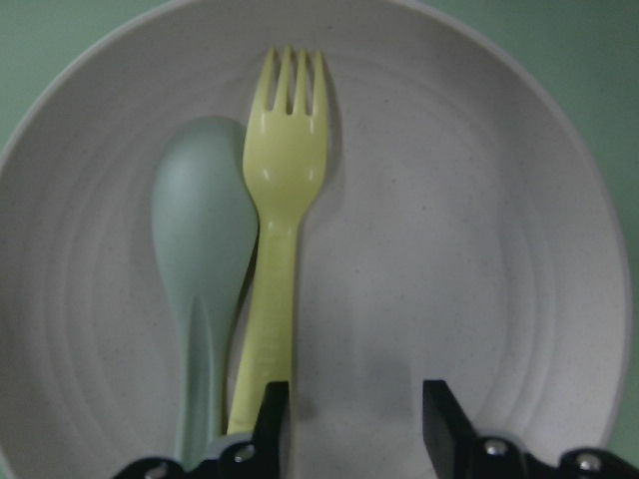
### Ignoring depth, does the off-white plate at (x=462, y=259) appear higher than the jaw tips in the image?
yes

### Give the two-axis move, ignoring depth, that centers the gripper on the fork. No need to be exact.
2 cm left and 9 cm up

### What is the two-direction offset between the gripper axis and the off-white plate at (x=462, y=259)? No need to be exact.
4 cm right and 5 cm up

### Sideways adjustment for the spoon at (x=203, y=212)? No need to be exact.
5 cm left

